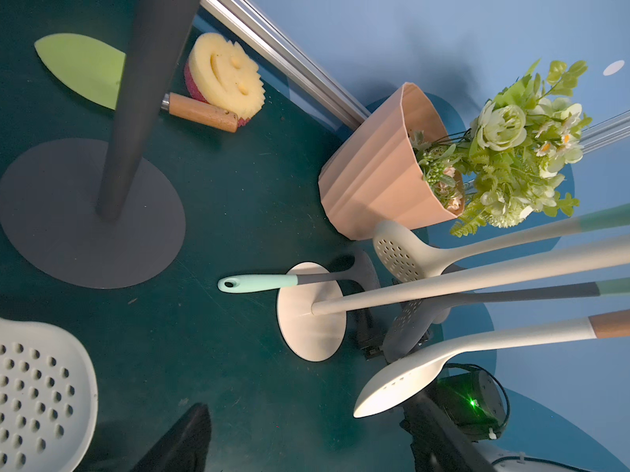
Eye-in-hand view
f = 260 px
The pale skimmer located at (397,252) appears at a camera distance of 12.3 in.
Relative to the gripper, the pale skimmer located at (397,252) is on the right.
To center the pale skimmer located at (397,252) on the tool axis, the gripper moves 4.0 in right and 1.9 in down.
